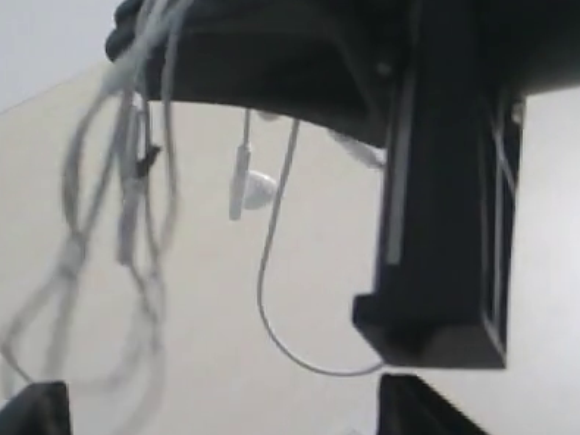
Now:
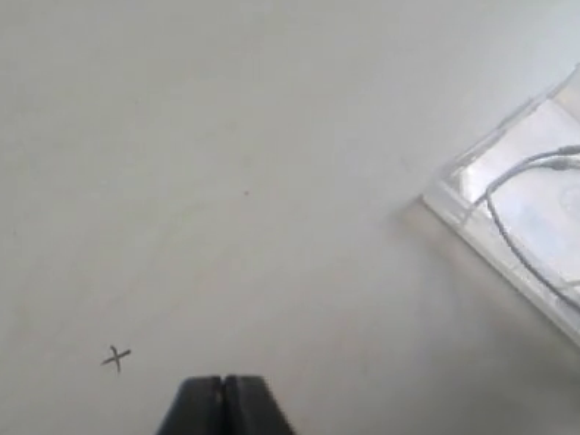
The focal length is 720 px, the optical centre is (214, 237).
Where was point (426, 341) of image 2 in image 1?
out of view
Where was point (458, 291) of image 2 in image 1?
out of view
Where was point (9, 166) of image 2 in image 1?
out of view
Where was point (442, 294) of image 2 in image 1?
out of view
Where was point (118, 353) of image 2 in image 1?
out of view
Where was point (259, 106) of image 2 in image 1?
out of view
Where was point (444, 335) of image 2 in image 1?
out of view
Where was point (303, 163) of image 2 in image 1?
out of view
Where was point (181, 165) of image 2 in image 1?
out of view
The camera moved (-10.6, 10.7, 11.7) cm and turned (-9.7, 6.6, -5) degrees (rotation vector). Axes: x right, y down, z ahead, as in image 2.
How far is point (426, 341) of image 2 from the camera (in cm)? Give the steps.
Match in image 1: out of view, so can't triangulate
Depth by eye ≈ 25.6 cm
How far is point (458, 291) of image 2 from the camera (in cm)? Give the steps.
Match in image 1: out of view, so can't triangulate
Depth by eye ≈ 26.8 cm
